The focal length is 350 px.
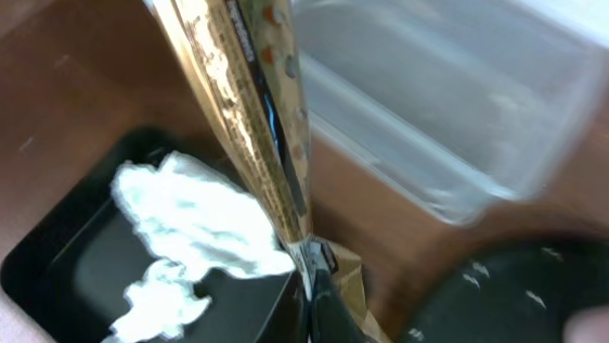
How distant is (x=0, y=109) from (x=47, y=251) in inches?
7.62

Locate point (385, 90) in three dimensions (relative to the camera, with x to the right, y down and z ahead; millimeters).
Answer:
(94, -93, 402)

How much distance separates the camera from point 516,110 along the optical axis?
0.39 metres

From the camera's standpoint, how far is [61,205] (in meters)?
0.32

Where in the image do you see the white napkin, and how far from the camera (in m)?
(189, 228), 0.336 m

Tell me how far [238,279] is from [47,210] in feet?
0.69

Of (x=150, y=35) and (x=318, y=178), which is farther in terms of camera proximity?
(x=150, y=35)

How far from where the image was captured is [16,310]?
29.5 cm

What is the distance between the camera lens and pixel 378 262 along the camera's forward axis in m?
0.34

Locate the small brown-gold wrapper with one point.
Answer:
(254, 110)

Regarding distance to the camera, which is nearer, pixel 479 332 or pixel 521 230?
pixel 479 332

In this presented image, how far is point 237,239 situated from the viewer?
0.34m

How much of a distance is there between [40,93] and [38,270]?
20.6 centimetres

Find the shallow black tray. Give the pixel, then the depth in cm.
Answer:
(54, 261), 33.8 cm

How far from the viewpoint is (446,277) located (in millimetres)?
325

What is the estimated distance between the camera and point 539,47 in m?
0.43

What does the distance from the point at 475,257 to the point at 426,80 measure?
8.02 inches

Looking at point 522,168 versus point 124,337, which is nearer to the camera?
point 124,337

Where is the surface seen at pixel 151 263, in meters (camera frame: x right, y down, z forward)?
(-0.144, 0.086, 0.336)

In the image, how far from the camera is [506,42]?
426mm
